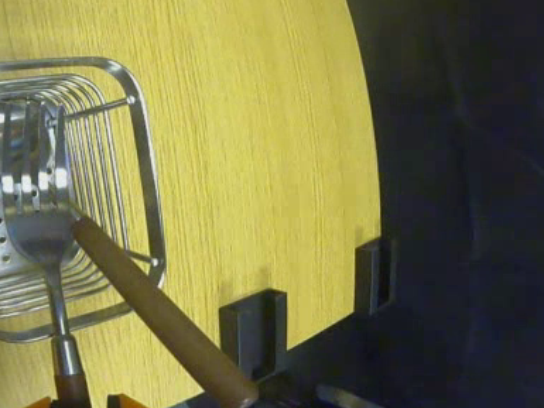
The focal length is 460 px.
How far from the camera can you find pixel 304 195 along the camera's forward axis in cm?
42.4

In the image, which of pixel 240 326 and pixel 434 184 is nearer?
pixel 240 326

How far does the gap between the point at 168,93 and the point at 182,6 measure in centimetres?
8.3

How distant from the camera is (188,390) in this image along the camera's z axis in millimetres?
345

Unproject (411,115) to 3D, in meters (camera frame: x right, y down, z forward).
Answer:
(0.257, -0.174, 0.786)

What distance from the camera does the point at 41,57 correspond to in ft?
0.789

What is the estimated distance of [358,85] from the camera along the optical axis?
491 mm

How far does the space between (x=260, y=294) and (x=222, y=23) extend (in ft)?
0.835

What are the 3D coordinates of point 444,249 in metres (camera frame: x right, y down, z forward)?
(0.348, 0.092, 0.870)

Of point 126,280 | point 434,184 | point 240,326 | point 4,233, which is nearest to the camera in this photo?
point 126,280

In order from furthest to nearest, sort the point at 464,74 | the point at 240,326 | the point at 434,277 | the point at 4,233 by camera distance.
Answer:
the point at 434,277
the point at 464,74
the point at 240,326
the point at 4,233

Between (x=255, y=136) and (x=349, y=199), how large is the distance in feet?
0.500

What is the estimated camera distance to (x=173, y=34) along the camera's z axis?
12.24 inches

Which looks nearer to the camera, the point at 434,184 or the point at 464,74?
the point at 464,74

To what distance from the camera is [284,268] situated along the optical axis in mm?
413

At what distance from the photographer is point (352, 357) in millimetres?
1168

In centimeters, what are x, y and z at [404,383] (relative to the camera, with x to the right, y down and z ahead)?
(37.9, 49.9, 108.4)

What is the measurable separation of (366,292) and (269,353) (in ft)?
0.528

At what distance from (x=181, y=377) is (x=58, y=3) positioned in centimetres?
32.5

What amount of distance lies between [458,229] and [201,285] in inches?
25.32

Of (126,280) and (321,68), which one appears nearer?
(126,280)

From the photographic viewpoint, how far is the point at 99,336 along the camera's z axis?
0.280 metres

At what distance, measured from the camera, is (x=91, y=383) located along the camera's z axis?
278 mm
